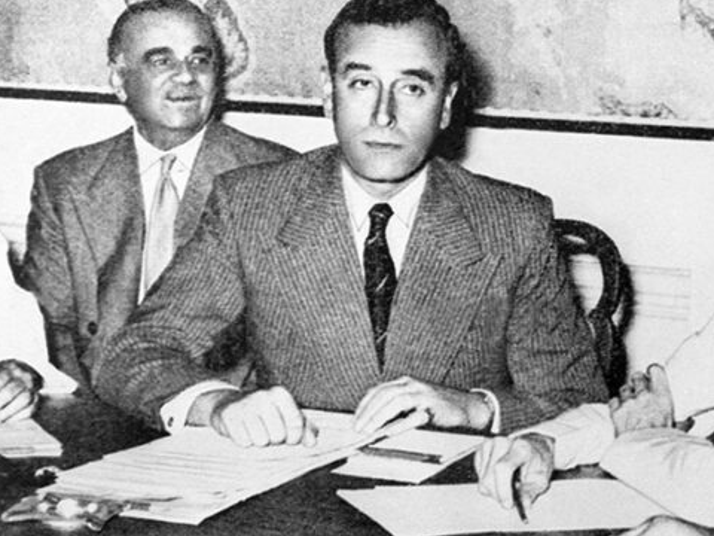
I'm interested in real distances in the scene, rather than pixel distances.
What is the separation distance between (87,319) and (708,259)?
1278 millimetres

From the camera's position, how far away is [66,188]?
257 cm

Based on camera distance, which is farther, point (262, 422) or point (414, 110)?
point (414, 110)

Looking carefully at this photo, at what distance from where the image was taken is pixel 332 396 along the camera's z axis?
200cm

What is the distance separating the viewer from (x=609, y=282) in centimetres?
213

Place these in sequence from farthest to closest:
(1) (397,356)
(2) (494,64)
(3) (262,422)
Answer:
(2) (494,64) → (1) (397,356) → (3) (262,422)

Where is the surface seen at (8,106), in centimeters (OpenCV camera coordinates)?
(-79, -37, 262)

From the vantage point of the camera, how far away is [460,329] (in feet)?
6.58

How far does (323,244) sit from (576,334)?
1.51ft

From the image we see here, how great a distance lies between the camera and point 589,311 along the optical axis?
2.30 m

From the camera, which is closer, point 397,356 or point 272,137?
point 397,356

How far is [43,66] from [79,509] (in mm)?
1652

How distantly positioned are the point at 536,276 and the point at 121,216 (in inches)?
38.4

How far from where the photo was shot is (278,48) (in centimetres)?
253

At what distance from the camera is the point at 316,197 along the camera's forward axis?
6.64ft

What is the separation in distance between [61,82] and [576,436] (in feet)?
5.24

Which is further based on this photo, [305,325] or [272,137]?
[272,137]

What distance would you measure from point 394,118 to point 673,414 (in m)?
0.68

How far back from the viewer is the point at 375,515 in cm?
122

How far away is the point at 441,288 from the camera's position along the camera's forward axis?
2001mm

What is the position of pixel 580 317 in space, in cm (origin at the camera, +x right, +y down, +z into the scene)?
(40, 9, 209)

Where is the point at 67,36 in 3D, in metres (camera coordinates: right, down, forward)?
(-0.65, -0.52, 2.60)

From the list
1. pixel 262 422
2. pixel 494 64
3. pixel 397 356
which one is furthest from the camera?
pixel 494 64
